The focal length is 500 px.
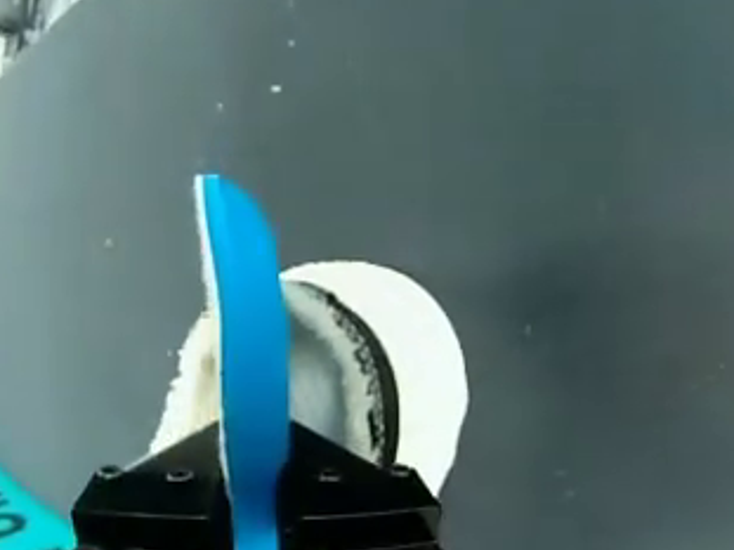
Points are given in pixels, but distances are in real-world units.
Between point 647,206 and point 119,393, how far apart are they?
261mm

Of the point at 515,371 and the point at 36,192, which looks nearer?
the point at 515,371

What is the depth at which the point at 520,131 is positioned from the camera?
0.134 metres

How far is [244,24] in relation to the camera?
0.178m

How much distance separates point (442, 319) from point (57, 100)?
0.908ft

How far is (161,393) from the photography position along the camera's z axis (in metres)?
0.226

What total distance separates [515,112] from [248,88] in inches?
4.08

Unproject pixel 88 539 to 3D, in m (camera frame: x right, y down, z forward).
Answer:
(-0.045, 0.047, 0.067)

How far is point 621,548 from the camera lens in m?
0.125

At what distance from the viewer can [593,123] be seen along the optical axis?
12.3cm

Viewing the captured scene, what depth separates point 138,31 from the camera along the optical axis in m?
0.214

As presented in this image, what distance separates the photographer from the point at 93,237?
247 millimetres

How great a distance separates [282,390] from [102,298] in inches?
8.03

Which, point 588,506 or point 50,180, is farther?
point 50,180

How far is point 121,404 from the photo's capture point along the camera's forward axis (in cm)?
24.8

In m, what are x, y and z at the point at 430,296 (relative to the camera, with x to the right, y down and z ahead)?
(0.020, 0.007, 0.153)

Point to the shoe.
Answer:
[392, 355]

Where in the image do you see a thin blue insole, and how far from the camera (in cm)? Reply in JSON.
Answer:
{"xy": [239, 355], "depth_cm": 8.5}
